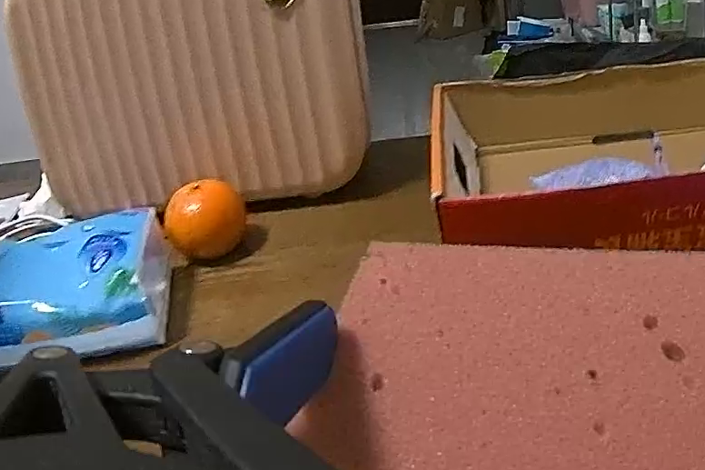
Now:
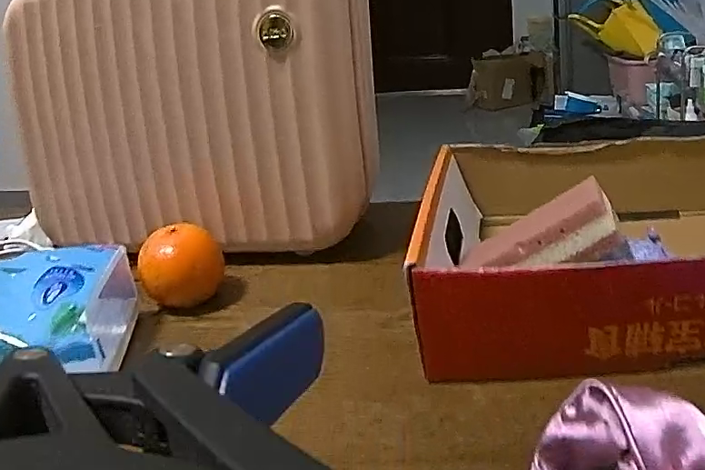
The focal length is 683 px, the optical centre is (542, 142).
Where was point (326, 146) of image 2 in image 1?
[332, 95]
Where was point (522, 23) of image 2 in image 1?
out of view
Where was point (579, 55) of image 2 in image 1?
out of view
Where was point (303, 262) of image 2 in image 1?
[316, 204]
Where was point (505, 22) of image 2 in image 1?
out of view
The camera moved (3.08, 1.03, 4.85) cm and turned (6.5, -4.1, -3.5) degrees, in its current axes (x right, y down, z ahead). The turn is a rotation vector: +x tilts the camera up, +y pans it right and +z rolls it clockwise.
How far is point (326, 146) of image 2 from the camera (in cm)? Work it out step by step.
In image 1: (332, 95)
Lens distortion: too large to triangulate
Depth by eye ~ 47.1 cm
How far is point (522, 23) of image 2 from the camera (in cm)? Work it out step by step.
In image 1: out of view, so can't triangulate
Depth by eye ~ 483.7 cm
